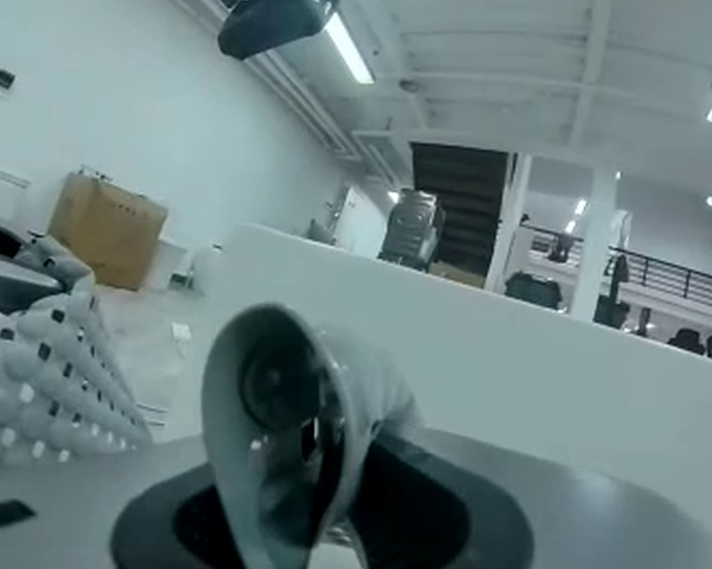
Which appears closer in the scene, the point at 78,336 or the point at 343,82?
the point at 78,336

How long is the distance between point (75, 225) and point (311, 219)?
10.387 feet

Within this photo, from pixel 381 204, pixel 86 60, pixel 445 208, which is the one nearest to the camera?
pixel 86 60

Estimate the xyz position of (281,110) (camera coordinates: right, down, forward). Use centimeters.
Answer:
(-88.2, -208.4, 347.3)

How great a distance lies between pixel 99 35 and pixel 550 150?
4273 millimetres

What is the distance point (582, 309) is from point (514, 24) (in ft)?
7.798

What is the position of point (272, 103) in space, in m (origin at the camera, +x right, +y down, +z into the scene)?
(-0.957, -2.100, 3.342)

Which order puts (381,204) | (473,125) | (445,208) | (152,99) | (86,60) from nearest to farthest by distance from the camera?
(86,60)
(152,99)
(473,125)
(445,208)
(381,204)

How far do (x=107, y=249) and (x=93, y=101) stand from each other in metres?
1.359

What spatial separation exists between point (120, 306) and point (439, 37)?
10.053ft

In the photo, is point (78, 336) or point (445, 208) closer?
point (78, 336)

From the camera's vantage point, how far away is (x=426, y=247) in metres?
3.501

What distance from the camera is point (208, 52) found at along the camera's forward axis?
2495mm

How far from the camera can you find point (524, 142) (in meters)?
3.008

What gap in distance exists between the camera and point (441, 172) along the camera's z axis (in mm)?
4072

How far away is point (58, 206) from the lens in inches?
69.19

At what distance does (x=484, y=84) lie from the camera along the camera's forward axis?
8.687ft

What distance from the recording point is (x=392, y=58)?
2.522 m

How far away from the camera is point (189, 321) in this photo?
1743 mm

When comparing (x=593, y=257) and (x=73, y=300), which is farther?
(x=593, y=257)

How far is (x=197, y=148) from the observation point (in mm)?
2787

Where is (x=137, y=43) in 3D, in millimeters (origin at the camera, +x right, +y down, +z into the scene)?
(-1832, -2024, 1961)

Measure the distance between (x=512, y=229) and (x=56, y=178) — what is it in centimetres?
439.3
